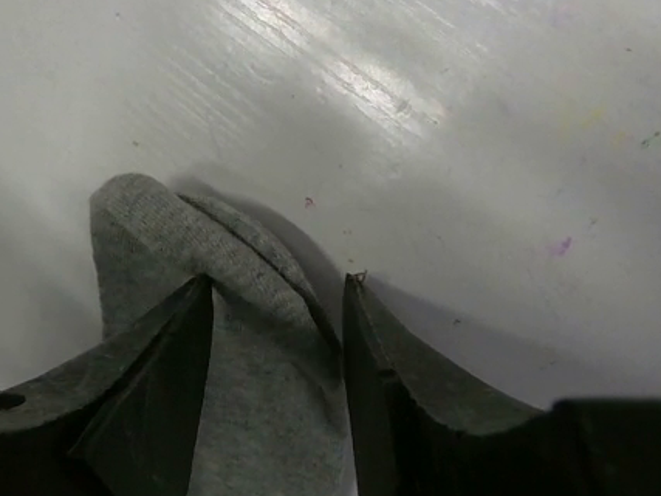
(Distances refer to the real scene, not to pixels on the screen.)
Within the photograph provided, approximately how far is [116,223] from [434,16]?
0.318ft

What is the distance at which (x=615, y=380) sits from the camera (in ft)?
0.428

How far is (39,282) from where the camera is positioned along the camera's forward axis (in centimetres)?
20.7

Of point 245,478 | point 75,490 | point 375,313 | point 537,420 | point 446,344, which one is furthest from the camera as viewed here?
point 245,478

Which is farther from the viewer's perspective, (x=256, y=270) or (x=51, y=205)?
(x=51, y=205)

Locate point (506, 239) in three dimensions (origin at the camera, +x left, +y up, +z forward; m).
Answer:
(-0.037, 0.002, 0.130)

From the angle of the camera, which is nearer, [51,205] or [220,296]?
[220,296]

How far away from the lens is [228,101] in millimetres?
149

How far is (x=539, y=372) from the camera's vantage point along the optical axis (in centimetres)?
13.7

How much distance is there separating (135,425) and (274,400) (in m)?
0.084

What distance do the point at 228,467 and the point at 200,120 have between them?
101 millimetres

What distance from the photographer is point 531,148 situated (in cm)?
12.2

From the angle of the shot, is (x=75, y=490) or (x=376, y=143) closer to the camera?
(x=75, y=490)

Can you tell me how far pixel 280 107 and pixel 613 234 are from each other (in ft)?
0.252

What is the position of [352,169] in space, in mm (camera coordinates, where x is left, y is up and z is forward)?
(-5, 18, 140)

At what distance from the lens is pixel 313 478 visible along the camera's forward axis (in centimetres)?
17.0

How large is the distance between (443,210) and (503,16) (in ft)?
0.135

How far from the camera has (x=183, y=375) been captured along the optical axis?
11.5 centimetres

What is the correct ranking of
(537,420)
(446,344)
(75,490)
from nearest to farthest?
(537,420) < (75,490) < (446,344)

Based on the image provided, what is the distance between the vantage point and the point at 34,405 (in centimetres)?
7.3

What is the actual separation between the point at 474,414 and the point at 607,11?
0.078 metres

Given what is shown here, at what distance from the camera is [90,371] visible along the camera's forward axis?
3.48 inches

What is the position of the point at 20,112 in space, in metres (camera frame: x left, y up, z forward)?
(0.097, 0.042, 0.183)
